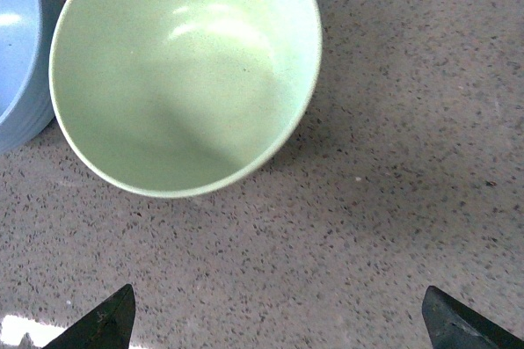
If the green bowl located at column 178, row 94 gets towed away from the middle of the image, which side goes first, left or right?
left

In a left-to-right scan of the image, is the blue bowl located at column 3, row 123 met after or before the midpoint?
before

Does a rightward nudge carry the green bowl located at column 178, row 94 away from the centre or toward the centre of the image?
toward the centre

